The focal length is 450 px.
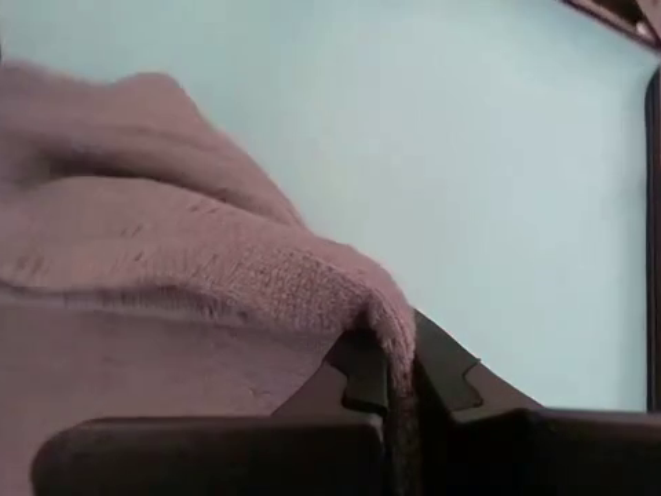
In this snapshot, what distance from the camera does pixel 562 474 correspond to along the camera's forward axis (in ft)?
0.118

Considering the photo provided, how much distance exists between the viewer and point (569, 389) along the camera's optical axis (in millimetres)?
373

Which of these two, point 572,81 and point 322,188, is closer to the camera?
point 322,188

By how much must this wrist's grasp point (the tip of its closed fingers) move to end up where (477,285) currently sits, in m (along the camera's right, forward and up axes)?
(0.111, 0.265, -0.013)

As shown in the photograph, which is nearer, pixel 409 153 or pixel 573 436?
pixel 573 436

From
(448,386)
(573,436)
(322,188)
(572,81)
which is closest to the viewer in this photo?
(573,436)

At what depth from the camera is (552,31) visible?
49.5 cm

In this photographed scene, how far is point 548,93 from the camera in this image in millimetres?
468

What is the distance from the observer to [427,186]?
15.16 inches

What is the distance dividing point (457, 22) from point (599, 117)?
0.191 meters

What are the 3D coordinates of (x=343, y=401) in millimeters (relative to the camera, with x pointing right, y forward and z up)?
(2, 62, -21)

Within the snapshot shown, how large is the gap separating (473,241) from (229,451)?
0.375 meters

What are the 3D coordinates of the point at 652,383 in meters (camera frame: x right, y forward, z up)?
(0.295, 0.397, -0.124)

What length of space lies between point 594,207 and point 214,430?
49.7cm

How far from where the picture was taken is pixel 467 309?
0.364 m

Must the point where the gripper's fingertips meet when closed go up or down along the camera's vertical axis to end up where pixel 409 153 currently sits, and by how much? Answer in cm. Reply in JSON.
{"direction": "up", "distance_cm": 10.1}

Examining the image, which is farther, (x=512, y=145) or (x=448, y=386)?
(x=512, y=145)

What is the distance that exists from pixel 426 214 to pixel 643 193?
0.279m

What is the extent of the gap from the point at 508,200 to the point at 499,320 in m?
0.115

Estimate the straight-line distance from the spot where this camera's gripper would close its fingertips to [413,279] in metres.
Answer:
0.253

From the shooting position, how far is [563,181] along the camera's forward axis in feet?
1.446

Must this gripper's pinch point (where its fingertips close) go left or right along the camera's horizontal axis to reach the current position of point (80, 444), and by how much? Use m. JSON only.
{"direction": "left", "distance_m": 0.033}

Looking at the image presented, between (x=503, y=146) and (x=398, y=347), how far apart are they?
0.394 meters

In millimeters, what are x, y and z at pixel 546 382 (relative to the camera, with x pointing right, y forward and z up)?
(181, 368, -113)

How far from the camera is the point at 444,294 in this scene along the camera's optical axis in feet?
1.186

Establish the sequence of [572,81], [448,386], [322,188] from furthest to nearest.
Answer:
[572,81]
[322,188]
[448,386]

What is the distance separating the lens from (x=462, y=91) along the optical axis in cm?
42.8
